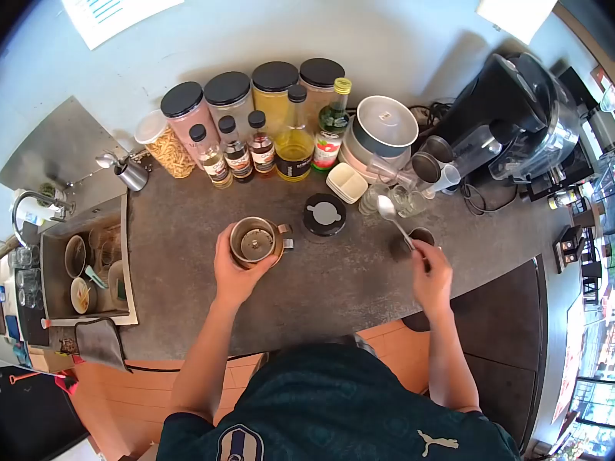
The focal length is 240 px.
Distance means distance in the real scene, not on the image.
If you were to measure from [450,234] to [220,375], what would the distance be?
65.7 centimetres

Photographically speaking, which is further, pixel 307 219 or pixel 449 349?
pixel 307 219

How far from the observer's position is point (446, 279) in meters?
0.336

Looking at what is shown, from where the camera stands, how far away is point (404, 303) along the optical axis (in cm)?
53.2

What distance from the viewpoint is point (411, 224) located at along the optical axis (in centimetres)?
55.7

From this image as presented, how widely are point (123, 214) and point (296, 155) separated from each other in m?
0.510

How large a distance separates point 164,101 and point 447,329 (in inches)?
26.10

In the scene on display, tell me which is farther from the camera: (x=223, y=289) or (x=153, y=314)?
(x=153, y=314)

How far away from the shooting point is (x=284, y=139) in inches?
17.63

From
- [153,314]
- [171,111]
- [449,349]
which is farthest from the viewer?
[153,314]

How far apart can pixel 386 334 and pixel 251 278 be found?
1.245 m

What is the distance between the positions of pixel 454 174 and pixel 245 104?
0.503 metres

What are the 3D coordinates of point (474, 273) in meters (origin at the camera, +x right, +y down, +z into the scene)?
(0.493, 0.122, 0.565)

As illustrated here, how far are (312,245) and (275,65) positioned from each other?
0.408m

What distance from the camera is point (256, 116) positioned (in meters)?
0.376

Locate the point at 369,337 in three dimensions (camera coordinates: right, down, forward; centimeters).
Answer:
(37.8, 65.0, 130.4)

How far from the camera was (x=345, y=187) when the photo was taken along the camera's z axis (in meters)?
0.538

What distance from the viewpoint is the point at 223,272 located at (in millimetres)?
380

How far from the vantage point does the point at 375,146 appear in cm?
50.9

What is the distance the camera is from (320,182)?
59.9 centimetres

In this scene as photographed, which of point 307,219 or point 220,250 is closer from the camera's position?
point 220,250

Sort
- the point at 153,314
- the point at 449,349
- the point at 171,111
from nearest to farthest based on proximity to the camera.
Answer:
the point at 449,349, the point at 171,111, the point at 153,314

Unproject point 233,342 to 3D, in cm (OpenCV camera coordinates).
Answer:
(-17.3, 25.6, 48.1)
